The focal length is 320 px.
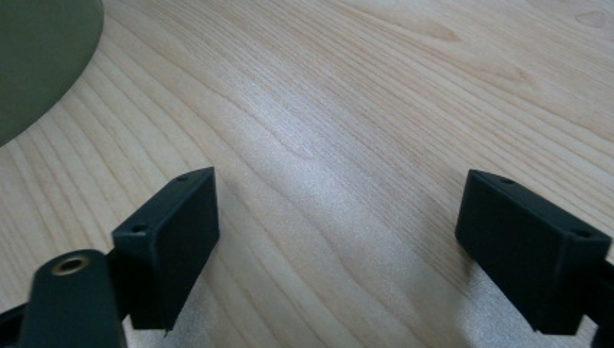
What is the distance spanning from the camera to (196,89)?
0.430ft

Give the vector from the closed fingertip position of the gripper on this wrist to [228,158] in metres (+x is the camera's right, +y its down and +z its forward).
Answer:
(-0.037, -0.012, 0.003)

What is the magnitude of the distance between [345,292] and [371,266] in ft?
0.037

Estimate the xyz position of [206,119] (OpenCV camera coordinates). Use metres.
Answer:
(-0.039, -0.021, 0.123)

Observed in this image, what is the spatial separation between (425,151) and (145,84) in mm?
117

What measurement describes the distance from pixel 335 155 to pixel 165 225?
0.066 m

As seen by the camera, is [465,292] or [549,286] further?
[465,292]

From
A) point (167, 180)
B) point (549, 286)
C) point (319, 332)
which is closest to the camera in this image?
point (549, 286)

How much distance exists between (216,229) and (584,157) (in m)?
0.133

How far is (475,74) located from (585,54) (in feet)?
0.175

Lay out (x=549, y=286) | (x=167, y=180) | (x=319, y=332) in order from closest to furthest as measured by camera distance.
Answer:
1. (x=549, y=286)
2. (x=319, y=332)
3. (x=167, y=180)

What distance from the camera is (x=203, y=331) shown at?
3.47 inches

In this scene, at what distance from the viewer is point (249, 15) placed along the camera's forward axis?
0.154 m

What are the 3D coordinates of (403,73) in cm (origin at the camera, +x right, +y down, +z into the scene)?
(4.1, -4.3, 13.5)

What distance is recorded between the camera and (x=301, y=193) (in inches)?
4.26

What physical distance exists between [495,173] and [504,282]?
5.2 cm

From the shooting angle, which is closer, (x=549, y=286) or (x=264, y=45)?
(x=549, y=286)

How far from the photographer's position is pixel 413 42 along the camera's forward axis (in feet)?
0.471

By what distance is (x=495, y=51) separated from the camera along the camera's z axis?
14.1 cm

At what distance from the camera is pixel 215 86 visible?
0.132 m

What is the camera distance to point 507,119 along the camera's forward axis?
0.123 meters

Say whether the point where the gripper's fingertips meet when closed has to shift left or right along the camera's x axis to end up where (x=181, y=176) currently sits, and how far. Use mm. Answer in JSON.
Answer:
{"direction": "left", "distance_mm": 43}

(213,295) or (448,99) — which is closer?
(213,295)

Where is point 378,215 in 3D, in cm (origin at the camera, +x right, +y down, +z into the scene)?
(2.4, 1.4, 10.4)

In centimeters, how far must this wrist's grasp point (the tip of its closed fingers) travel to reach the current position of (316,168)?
1.0

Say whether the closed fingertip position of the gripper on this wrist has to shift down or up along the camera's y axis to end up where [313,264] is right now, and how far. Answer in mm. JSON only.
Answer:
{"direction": "down", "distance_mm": 21}

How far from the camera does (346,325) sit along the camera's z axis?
0.291 feet
